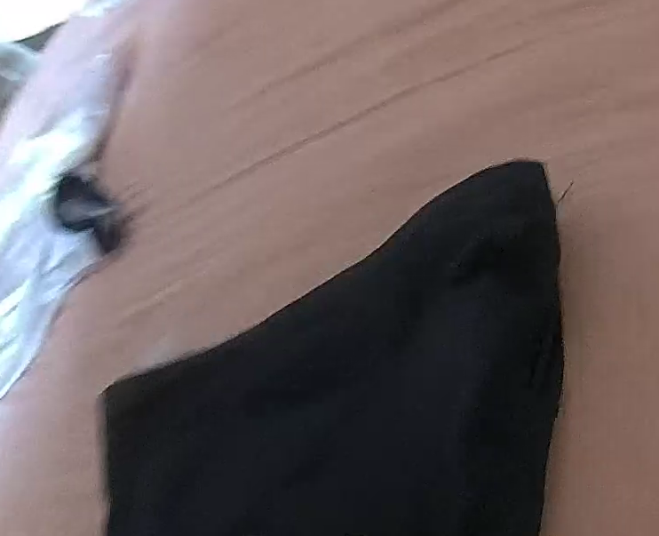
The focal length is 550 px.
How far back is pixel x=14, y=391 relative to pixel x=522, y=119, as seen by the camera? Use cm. 18.9
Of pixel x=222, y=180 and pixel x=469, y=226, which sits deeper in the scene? pixel x=222, y=180
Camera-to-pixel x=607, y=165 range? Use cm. 16.9
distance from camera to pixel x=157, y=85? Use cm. 50.7
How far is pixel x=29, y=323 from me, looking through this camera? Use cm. 40.5
